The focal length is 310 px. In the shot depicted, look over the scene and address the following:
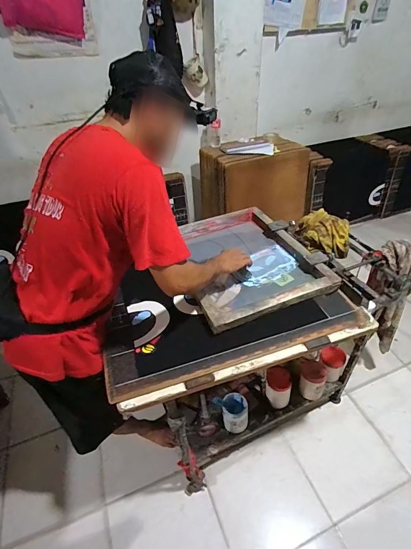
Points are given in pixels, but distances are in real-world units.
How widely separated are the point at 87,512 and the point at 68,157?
54.11 inches

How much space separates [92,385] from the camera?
1.079m

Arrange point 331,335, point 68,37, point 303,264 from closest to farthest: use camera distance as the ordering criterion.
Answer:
point 331,335 < point 303,264 < point 68,37

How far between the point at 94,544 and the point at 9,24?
2.380 m

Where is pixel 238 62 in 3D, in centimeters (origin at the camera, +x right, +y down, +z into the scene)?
(20.5, -131.5, 192.1)

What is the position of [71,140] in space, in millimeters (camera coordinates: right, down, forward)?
(-314, -313, 723)

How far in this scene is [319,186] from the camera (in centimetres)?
248.1

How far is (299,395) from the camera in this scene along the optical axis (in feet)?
4.459

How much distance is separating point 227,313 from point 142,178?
1.628 feet

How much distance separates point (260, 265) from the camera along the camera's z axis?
46.47 inches

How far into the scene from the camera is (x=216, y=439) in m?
1.281

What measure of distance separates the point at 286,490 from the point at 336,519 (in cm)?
20.0

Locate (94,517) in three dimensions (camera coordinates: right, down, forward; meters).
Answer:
(-0.448, 0.984, 1.251)

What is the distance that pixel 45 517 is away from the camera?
1.270 metres

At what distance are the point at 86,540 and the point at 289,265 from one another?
133.4 cm

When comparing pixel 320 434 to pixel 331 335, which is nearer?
pixel 331 335

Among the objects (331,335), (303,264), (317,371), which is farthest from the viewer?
(317,371)

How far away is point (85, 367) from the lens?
81.8 cm

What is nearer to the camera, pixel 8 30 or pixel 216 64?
pixel 8 30

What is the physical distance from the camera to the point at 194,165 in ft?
7.664

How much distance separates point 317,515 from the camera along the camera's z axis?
1.214m

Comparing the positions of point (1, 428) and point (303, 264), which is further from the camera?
point (1, 428)

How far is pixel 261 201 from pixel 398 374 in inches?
50.26
